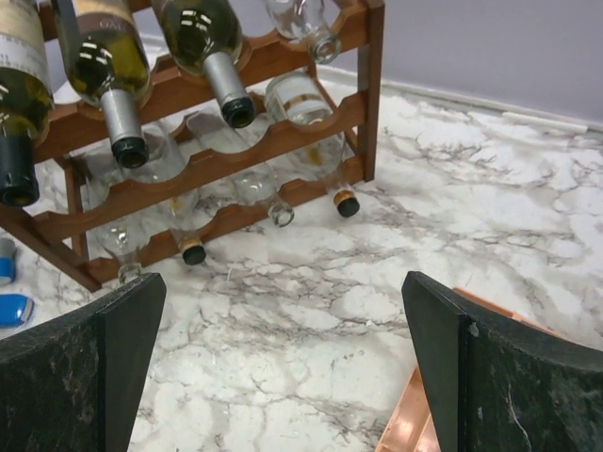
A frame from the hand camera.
<question>Would you say point column 480, row 239 sits under 0.25 meters away from the camera? Answer in JSON.</question>
<answer>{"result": false}</answer>
<question>By what amount is point column 513, row 148 deeper than point column 349, row 295? I need it in m. Answer in JSON.</question>
<answer>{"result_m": 0.094}</answer>
<question>What's the depth of point column 341, row 90 in this frame? I need it in m. Answer in JSON.</question>
<answer>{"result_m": 0.719}</answer>
